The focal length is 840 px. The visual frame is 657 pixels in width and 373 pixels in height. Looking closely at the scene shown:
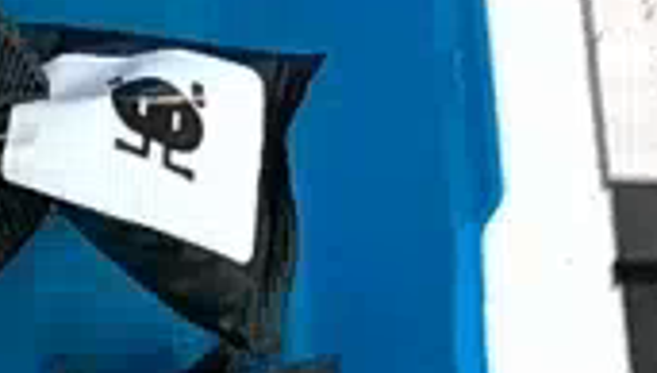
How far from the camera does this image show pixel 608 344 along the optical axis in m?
0.420

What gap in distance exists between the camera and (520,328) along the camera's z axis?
38.0 centimetres

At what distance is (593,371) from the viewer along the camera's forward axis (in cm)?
41.0

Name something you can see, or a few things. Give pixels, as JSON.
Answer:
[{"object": "white-labelled black packet", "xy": [224, 155]}]

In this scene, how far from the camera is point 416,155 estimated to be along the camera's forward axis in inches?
10.69

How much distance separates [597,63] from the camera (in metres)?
1.832

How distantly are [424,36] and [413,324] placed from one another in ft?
0.305

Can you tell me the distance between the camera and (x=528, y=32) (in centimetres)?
41.0

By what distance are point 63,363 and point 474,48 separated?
0.160 metres

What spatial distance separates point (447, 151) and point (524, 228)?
0.139 m

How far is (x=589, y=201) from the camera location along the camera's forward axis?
426 mm

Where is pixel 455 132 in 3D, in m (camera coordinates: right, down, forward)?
(0.040, -0.018, 0.266)

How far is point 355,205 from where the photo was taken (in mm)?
285

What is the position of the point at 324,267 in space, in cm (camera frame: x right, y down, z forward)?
(-0.2, 2.8, 29.3)
